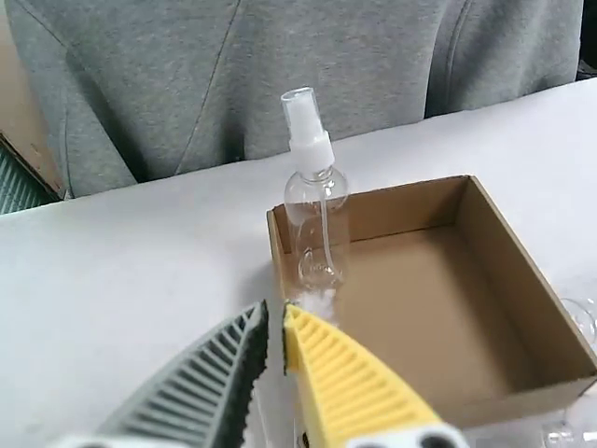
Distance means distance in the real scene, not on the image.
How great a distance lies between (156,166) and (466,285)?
31.0 cm

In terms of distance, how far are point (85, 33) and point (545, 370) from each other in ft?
1.289

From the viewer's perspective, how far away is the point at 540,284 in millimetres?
240

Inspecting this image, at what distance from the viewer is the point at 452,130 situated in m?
0.419

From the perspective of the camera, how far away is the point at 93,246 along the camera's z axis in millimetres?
371

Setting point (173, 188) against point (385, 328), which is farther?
point (173, 188)

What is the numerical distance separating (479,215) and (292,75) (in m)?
0.211

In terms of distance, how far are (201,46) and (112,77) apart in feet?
0.264

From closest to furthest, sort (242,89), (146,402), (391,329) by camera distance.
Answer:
(146,402) < (391,329) < (242,89)

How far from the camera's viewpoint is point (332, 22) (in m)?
0.360

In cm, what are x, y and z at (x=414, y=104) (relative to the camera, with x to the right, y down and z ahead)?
(11.4, -12.2, 42.6)

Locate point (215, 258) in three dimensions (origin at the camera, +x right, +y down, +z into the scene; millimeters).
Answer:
(-71, 27, 351)

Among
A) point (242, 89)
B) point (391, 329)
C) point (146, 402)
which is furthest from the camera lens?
point (242, 89)

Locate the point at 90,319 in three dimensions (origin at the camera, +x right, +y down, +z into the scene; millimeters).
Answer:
(-157, 70, 315)

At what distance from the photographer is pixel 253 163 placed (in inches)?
16.35

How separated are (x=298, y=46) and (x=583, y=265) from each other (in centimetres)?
28.5

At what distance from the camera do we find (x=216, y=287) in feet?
1.087

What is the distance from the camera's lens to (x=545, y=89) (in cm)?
44.4

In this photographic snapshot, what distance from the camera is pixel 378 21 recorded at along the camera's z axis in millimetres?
367

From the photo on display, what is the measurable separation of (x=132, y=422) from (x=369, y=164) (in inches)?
13.46

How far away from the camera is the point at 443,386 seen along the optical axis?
257 millimetres

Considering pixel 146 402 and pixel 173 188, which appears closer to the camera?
pixel 146 402
